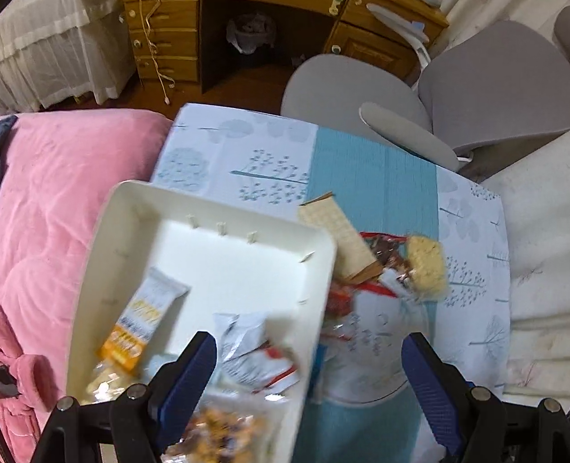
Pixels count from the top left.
### is the grey chair at (487, 93) more distant from the lens than the spot at (229, 206)
Format: JSON
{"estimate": true}

### nearer the camera? the pale rice cake at (426, 262) or the crumpled white wrapper at (249, 354)
Format: JSON
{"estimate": "crumpled white wrapper"}

### Which one is closer up, the orange oat bar at (141, 323) or the spot at (327, 353)? Format: JSON
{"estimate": "orange oat bar at (141, 323)"}

### nearer the camera? the spot at (327, 112) or the white tray at (136, 196)
Format: JSON
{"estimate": "white tray at (136, 196)"}

### What's the camera's distance to the spot at (113, 264)? I need it in cm. Roughly is fine. Format: JSON
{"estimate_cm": 28}

### how far behind the spot at (233, 213), depth-wise, is the spot at (317, 53)? I need it in cm. Roughly is fine. Format: JSON
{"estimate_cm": 97}

### Determine whether the spot at (138, 281) is positioned at a distance of less than 13 centimetres from the camera. Format: JSON
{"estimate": false}

